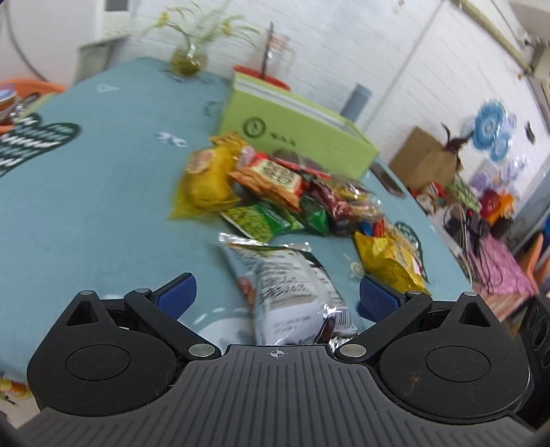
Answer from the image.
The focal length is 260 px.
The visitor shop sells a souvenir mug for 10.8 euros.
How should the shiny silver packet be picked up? Gently, without crushing it
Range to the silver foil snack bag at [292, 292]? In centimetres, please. 17.4 cm.
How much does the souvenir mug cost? The souvenir mug costs 10.8 euros.
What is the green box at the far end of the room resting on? The green box is on the blue-grey table.
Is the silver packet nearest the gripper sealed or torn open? It looks sealed
